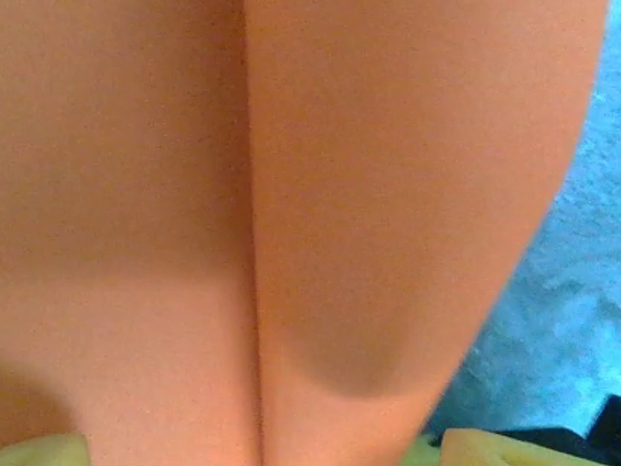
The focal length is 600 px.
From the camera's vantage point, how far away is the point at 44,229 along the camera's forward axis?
7.7cm

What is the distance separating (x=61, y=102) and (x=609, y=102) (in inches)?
5.42

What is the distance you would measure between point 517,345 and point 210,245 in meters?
0.115

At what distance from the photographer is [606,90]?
0.508ft

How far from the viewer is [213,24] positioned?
8.2 centimetres

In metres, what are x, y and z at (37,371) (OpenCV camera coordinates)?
(-0.040, 0.020, 0.084)

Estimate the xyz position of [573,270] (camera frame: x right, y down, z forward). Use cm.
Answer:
(7.6, 1.1, 18.0)

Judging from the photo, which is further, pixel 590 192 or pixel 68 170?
pixel 590 192

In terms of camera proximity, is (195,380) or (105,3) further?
(195,380)

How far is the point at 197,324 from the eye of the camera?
0.322ft

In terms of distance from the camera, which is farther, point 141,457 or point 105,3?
point 141,457

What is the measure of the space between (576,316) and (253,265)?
0.436 ft

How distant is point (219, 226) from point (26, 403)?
0.130 feet

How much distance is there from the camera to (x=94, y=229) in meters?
0.082

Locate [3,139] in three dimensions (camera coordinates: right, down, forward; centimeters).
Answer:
(-3.8, -1.2, 7.0)

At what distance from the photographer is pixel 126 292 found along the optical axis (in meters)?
0.088

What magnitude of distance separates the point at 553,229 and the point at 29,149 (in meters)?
0.136

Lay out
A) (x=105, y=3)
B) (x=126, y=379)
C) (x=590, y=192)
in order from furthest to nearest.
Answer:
(x=590, y=192) > (x=126, y=379) > (x=105, y=3)

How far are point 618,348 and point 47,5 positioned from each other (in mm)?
224

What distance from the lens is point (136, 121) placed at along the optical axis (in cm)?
8.0

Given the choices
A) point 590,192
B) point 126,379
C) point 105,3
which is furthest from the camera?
point 590,192

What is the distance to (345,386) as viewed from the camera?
11.0cm

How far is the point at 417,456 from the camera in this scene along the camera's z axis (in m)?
0.148
